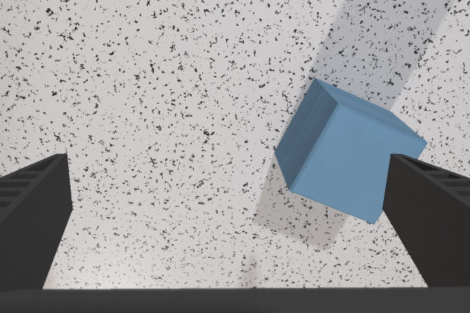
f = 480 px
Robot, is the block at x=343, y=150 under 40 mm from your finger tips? No.
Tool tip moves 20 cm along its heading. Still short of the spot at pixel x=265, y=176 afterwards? No.
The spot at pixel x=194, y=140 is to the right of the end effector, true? No.
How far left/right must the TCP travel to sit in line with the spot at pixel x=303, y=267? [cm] Right 5.2 cm.
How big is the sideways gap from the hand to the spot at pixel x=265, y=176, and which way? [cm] Right 2.7 cm.
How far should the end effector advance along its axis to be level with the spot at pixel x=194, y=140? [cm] Around 10.8 cm.
